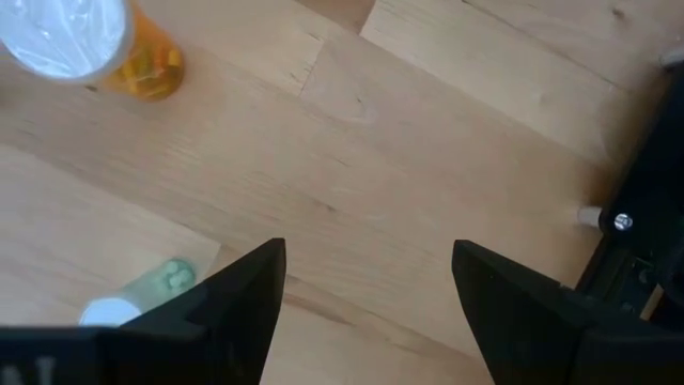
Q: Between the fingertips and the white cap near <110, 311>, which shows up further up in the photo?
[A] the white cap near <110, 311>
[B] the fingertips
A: [B]
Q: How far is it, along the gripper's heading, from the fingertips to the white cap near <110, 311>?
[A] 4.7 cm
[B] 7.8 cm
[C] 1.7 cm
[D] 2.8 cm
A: [C]
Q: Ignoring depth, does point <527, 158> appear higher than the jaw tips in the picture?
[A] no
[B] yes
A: [B]
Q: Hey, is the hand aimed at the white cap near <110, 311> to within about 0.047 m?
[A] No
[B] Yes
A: [A]
